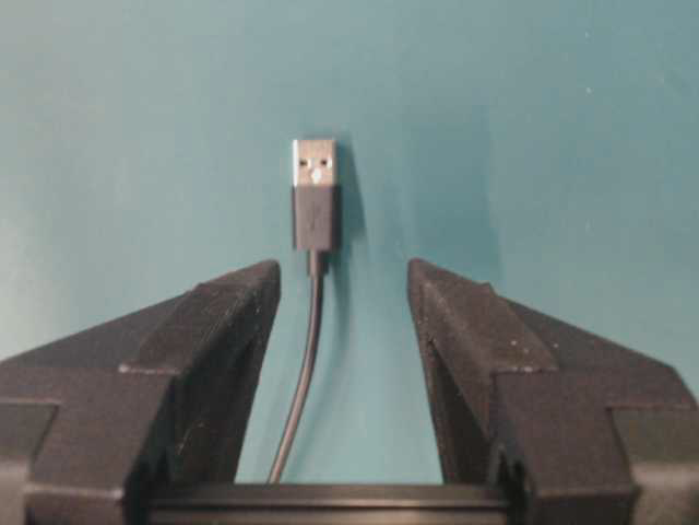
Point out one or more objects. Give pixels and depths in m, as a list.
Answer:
- USB plug (316,193): 0.205 m

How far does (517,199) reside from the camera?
0.205m

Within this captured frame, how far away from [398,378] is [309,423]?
0.101 ft

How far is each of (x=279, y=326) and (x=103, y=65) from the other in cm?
9.3

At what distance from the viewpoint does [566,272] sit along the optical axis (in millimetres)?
205

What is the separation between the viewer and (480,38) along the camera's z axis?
0.665 ft

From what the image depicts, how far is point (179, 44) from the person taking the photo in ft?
0.682

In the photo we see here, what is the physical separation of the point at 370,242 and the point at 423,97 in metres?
0.044

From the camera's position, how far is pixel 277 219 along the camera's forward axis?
212mm

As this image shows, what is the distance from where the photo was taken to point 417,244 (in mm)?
209

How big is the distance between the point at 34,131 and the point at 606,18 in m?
0.170

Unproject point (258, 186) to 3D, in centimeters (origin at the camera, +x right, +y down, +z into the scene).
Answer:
(-2.6, -2.6, 21.1)

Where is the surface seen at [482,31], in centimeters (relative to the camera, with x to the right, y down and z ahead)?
(3.9, -6.9, 20.3)

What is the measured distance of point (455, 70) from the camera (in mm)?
204

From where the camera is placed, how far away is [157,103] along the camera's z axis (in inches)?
8.25
